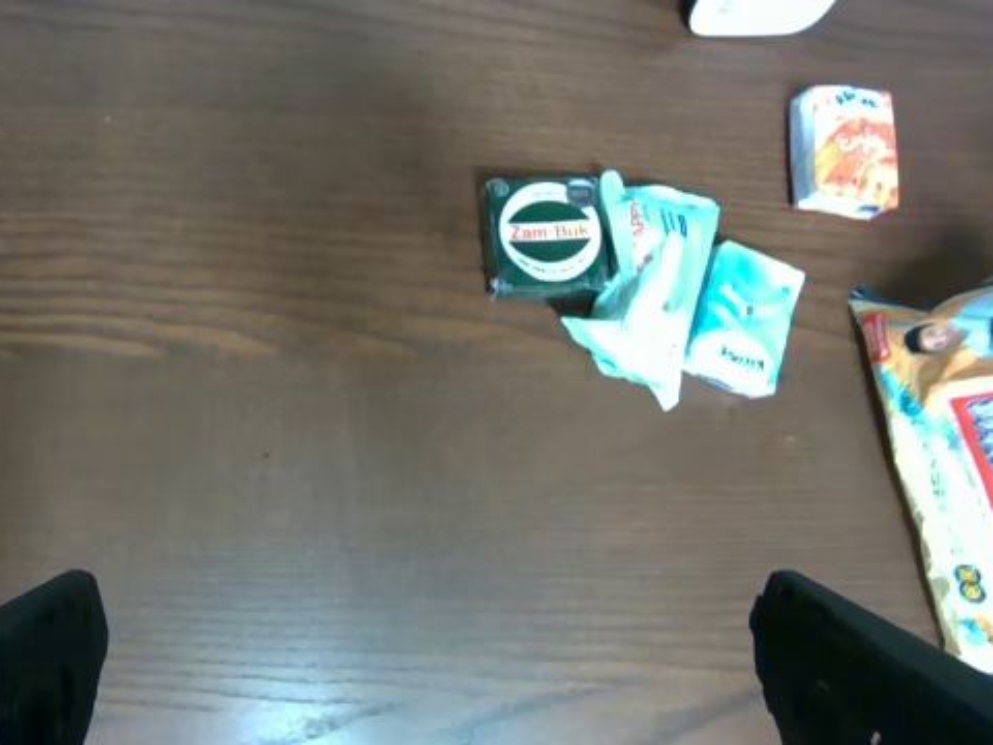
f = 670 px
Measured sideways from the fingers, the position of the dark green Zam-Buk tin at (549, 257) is 7 centimetres right.
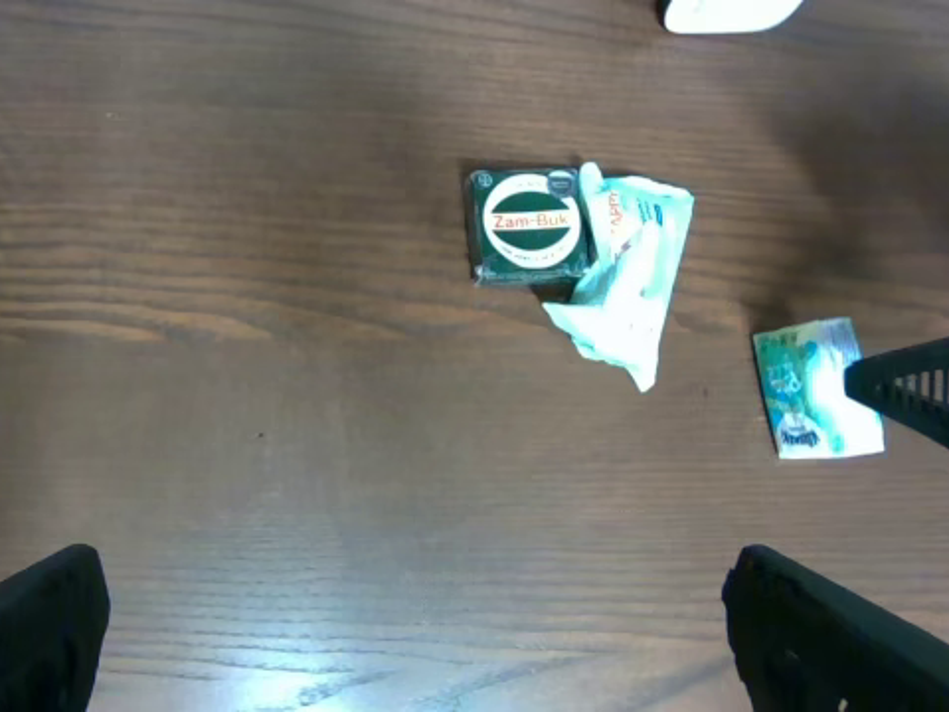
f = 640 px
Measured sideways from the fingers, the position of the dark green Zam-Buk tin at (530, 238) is 7 centimetres right.
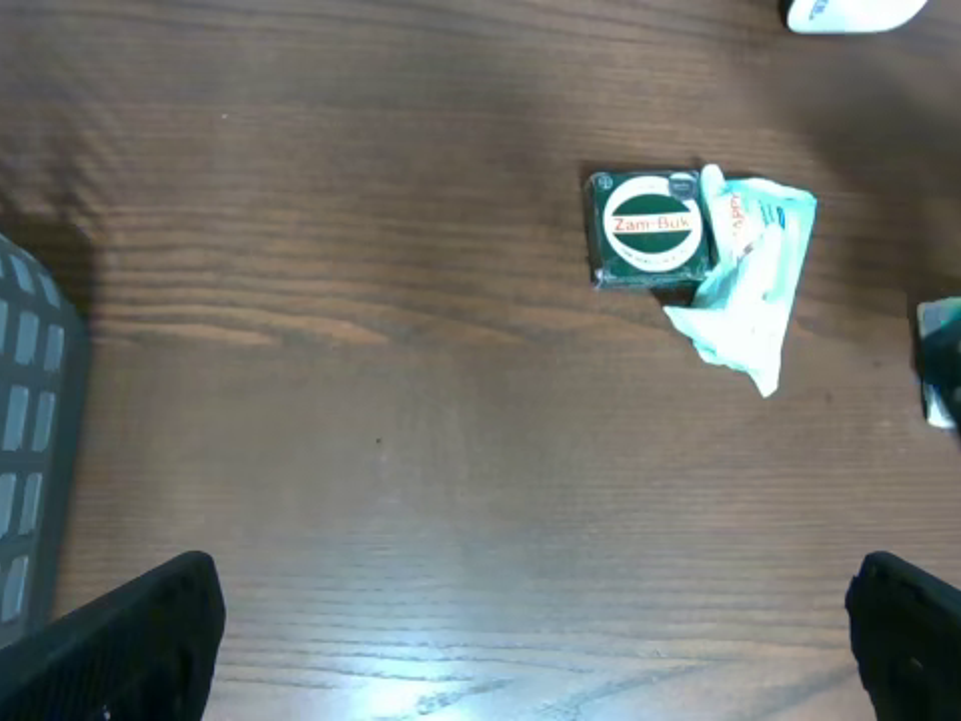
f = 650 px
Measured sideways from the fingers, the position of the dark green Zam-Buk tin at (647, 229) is 7 centimetres right.
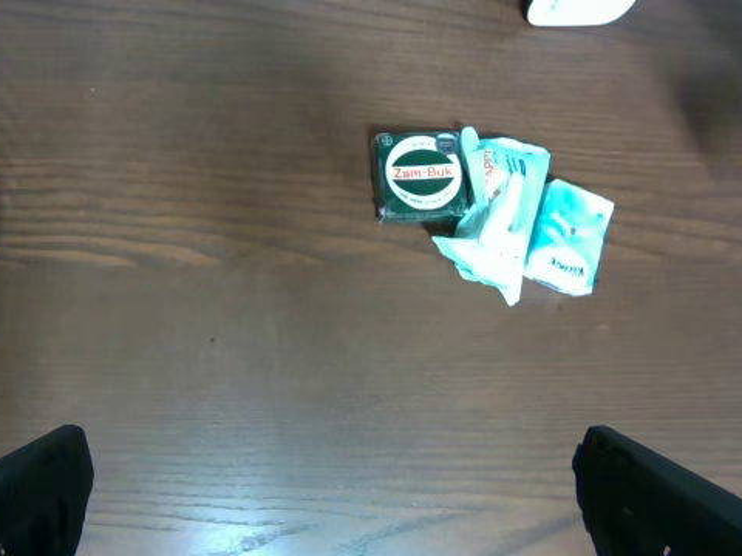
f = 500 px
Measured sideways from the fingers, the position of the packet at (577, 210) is 18 centimetres right.
